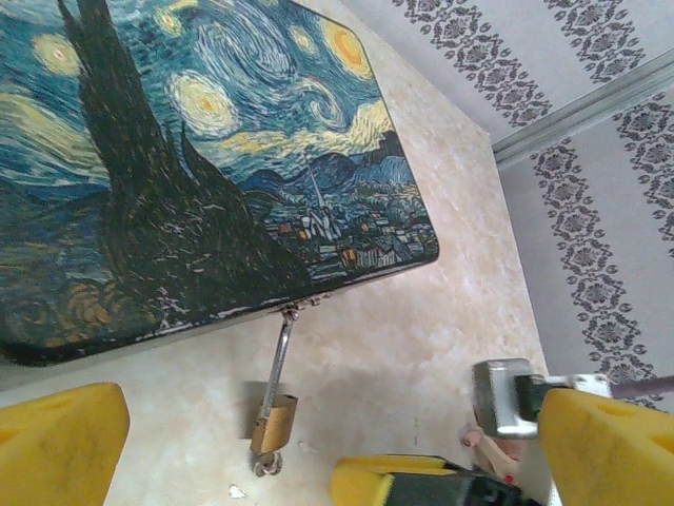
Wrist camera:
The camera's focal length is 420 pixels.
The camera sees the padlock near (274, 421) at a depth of 0.220m.
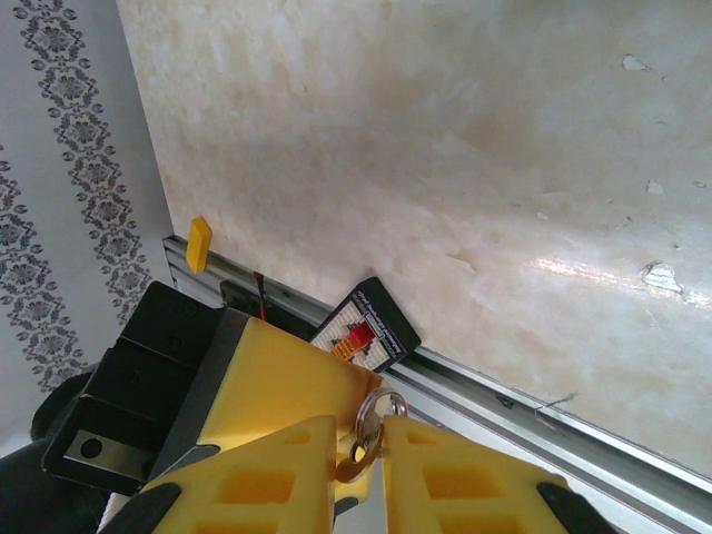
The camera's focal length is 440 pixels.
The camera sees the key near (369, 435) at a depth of 0.101m.
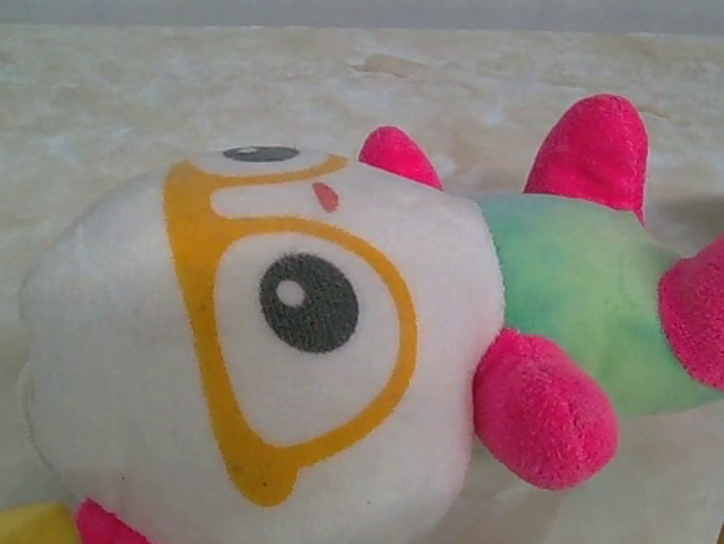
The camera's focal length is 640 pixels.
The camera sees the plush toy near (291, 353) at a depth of 0.121m.
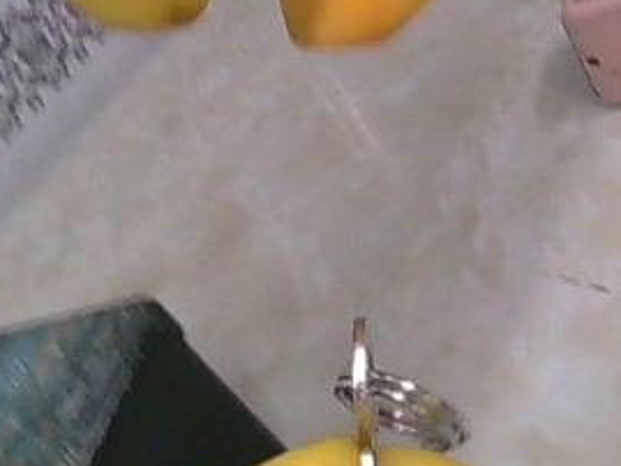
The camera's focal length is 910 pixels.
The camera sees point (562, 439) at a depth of 0.288m.
